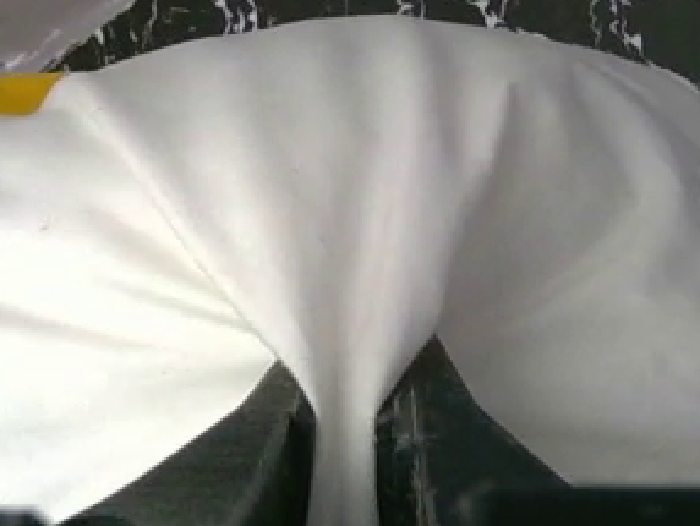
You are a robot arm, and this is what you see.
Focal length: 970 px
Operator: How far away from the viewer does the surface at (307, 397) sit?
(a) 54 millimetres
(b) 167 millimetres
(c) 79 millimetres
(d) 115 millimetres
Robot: d
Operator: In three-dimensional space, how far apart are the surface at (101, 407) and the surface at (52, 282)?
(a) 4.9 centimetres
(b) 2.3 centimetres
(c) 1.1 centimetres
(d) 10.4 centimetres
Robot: b
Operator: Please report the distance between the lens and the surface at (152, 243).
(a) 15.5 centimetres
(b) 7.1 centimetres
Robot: a
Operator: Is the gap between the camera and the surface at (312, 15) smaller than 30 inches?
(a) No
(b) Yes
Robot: b
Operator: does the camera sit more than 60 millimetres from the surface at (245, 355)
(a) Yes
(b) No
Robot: a
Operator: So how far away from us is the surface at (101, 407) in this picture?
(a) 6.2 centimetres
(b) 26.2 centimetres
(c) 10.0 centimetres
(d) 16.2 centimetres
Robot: d
